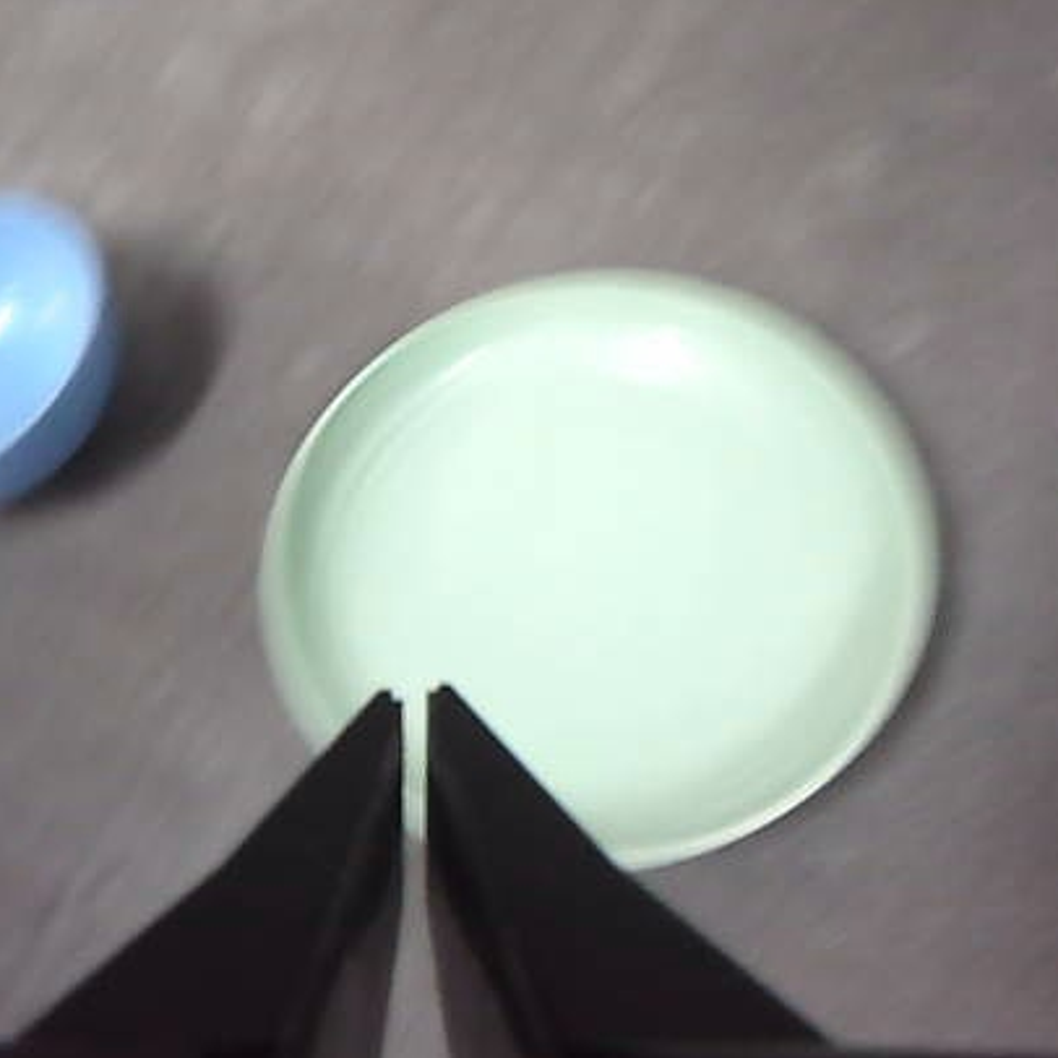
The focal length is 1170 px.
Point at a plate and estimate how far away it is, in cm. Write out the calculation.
Location: (616, 506)
Edge pixels: (276, 508), (928, 618)
Size in pixels = √((928 - 276)² + (618 - 508)²) = 661 px
Actual size ≈ 20.2 cm
Distance = focal length · actual size / size in pixels = 1170 · 20.2 / 661 = 35.8 cm
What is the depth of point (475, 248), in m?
0.463
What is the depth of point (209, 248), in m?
0.497
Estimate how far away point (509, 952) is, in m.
0.076
